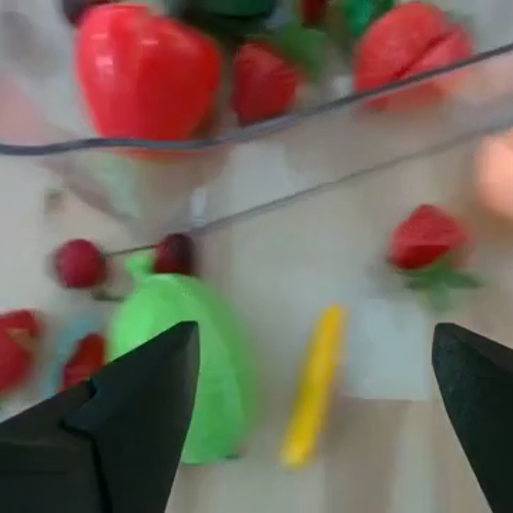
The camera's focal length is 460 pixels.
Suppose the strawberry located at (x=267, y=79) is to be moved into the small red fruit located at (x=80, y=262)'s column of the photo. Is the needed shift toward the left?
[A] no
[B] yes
B
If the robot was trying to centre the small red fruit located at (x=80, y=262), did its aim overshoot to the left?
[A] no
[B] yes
A
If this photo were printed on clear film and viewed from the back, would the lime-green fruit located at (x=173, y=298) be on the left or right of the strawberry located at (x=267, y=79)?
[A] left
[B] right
B
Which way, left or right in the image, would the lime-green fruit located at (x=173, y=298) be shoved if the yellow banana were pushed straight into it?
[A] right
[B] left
B
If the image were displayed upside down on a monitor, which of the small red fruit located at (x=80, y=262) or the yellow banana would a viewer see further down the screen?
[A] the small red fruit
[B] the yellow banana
A
